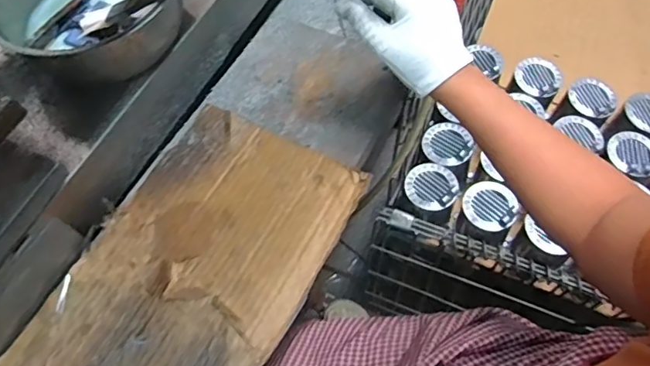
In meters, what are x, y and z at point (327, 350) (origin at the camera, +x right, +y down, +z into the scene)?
(0.004, 0.201, 0.629)

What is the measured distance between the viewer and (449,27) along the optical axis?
47.4 cm

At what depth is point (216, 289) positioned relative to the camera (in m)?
0.49

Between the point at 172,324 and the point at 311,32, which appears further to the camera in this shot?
the point at 311,32

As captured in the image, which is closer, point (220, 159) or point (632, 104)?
point (220, 159)

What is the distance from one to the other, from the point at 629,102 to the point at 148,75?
30.33 inches

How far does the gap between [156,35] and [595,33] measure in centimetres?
91.0

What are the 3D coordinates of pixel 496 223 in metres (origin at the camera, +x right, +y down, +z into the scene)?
(0.265, 0.062, 0.780)

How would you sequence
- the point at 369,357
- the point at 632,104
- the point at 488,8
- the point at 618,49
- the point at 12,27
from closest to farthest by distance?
the point at 12,27, the point at 369,357, the point at 632,104, the point at 618,49, the point at 488,8

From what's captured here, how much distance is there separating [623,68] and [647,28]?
0.315 ft

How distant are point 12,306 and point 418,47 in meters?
0.42

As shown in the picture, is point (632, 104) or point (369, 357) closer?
point (369, 357)

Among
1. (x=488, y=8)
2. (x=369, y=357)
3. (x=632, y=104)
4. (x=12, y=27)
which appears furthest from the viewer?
(x=488, y=8)

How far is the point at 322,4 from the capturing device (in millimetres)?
745

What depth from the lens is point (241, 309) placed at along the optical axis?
0.47 meters

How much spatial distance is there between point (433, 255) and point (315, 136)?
0.43 meters

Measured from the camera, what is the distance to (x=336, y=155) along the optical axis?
1.766ft

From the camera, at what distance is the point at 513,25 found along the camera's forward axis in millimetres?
1067

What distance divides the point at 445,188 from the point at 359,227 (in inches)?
21.14

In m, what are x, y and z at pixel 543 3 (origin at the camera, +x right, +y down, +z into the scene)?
(0.461, -0.378, 1.042)

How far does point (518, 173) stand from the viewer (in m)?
0.45

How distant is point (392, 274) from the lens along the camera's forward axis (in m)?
1.05

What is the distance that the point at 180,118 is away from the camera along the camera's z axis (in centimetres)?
61.2
